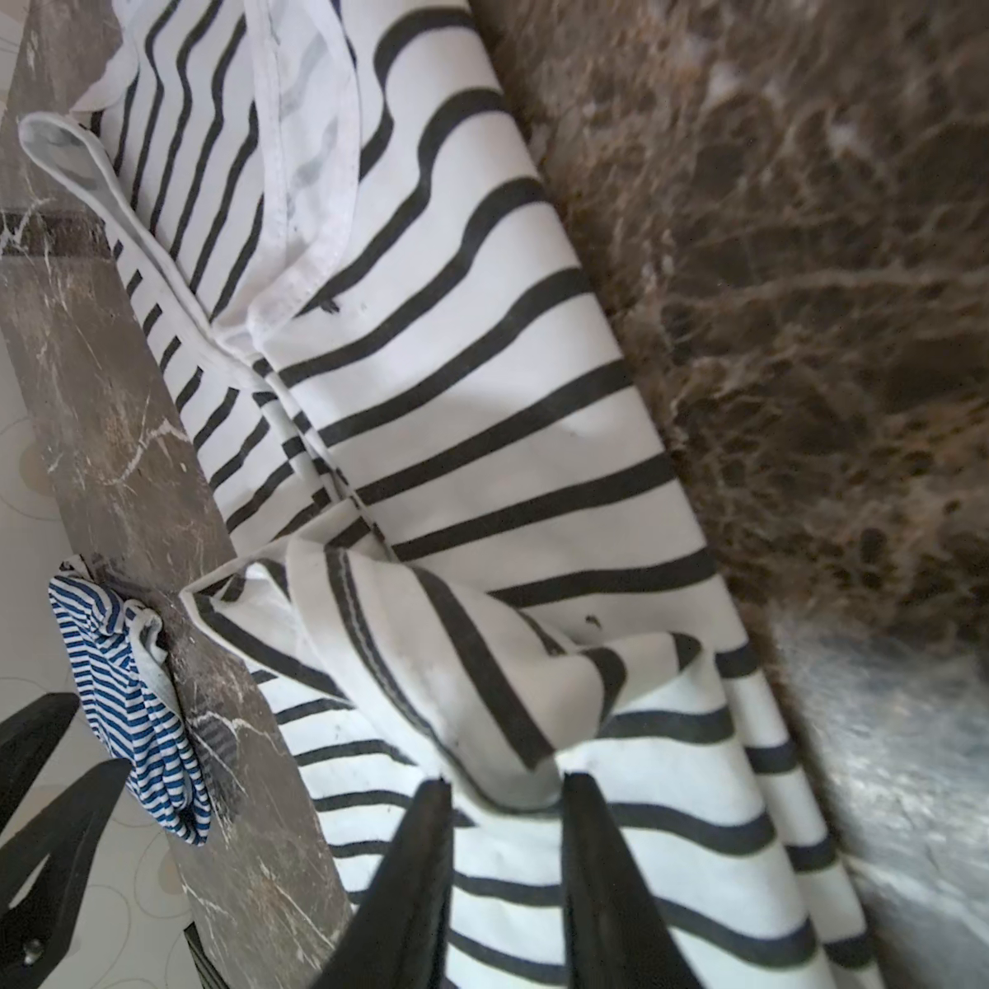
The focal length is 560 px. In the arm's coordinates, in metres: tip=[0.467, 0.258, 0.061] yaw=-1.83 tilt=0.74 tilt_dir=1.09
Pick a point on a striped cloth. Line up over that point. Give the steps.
Striped cloth: at (109, 630)
Where the gripper would land: (524, 793)
Offset right in the image ≈ -0.375 m
Offset up in the image ≈ -0.125 m (measured parallel to the ground, though from here the point appears above the landing spot)
Image right, in the arm's axes = (cos(yaw), sin(yaw)) = (cos(-1.83), sin(-1.83)) = (-0.256, -0.967)
Image up, in the arm's axes = (-sin(yaw), cos(yaw)) = (0.967, -0.256)
Move = offset right × image right + offset up × image up = -0.375 × (-0.256, -0.967) + (-0.125) × (0.967, -0.256) = (-0.025, 0.395) m
Target = tip + move = (0.467, 0.258) + (-0.025, 0.395) = (0.442, 0.653) m
Distance to move = √((-0.025)² + 0.395²) = 0.396 m
Already lined up (within 0.02 m)? 0.396 ≥ 0.02, so no
